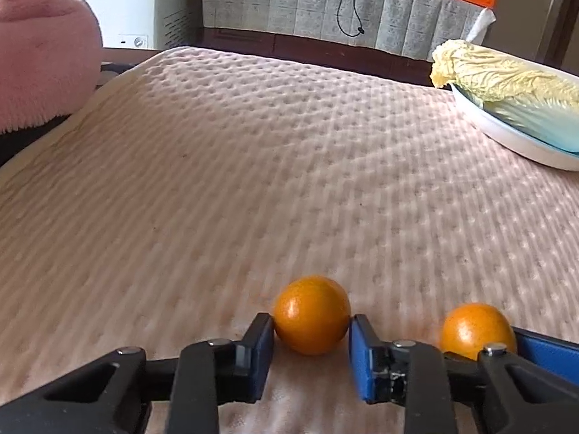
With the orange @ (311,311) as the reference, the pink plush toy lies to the left in the picture.
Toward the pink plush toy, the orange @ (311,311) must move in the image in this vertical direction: up.
